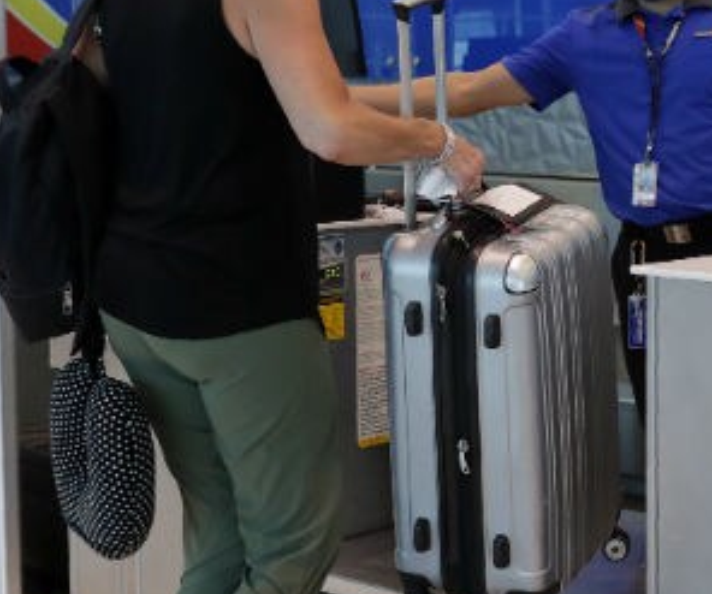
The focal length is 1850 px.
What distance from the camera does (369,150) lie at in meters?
2.51

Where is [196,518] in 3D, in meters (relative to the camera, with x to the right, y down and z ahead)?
(-0.24, 0.34, 2.82)

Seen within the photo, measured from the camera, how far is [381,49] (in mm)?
4736

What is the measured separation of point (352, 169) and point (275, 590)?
123 cm

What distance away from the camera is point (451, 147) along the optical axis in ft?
8.96

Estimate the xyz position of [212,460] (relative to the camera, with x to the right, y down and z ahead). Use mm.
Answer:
(-213, 244, 2772)

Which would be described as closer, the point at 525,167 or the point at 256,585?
the point at 256,585

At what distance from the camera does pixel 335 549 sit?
2789mm

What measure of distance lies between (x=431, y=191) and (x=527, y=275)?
205 millimetres

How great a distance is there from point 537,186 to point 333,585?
132 cm

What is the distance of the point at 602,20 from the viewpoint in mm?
3514

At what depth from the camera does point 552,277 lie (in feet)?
9.06

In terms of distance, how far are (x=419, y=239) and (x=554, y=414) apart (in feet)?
1.09

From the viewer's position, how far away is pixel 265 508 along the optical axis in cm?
270

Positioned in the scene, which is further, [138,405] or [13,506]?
[13,506]

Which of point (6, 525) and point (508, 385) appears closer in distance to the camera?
point (508, 385)

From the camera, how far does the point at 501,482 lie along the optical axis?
9.05ft

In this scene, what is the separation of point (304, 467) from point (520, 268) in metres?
0.43

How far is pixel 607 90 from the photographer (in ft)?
11.5

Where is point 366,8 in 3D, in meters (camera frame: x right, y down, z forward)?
(0.03, -0.73, 4.72)

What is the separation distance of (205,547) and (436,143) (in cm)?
71
